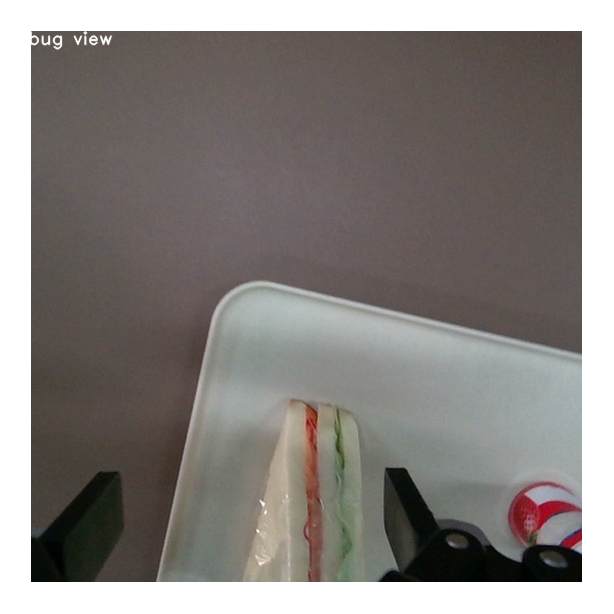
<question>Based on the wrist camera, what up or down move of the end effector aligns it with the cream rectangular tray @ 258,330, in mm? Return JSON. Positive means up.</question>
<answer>{"up_mm": 18}</answer>
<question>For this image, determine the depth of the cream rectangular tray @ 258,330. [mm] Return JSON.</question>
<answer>{"answer_mm": 300}</answer>
